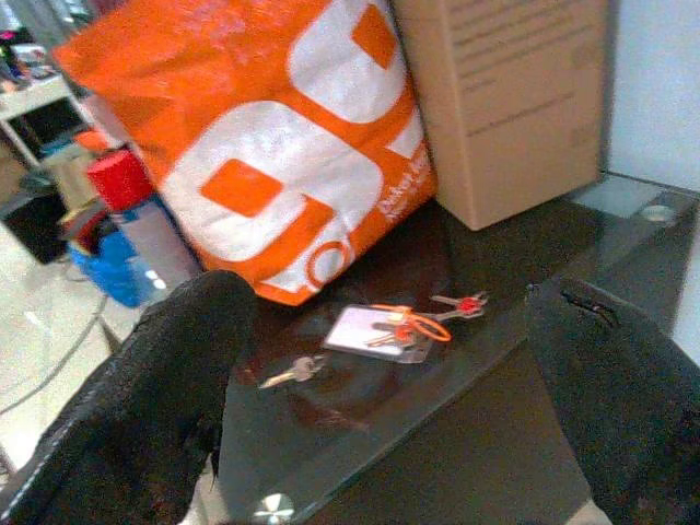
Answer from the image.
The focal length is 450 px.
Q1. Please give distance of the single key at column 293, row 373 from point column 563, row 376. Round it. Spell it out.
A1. Thirty-seven centimetres.

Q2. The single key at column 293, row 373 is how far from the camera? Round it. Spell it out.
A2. Forty-three centimetres.

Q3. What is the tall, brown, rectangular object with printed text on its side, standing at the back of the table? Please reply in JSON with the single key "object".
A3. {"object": "cardboard box"}

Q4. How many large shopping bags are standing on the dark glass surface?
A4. One bag

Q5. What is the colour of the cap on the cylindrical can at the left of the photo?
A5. Red

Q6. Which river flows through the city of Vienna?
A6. The Danube

